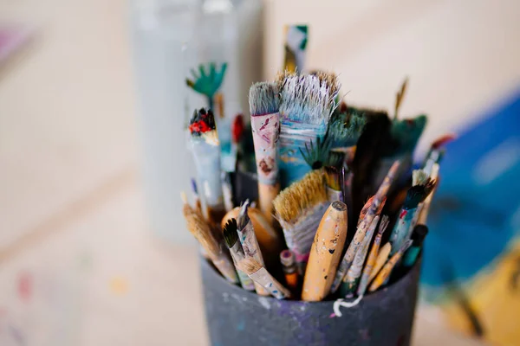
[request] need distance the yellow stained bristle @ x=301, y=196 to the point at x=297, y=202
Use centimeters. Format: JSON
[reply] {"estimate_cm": 0.4}
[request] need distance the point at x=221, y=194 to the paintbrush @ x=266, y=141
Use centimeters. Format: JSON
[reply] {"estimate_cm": 6.1}
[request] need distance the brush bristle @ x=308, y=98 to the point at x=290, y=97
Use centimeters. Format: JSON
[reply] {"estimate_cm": 0.9}
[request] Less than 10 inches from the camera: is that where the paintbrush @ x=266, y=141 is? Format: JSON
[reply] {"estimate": false}
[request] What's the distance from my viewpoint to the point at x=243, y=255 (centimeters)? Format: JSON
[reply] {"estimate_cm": 39.8}
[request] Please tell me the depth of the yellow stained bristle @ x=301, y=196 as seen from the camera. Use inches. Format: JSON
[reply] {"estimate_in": 15.9}
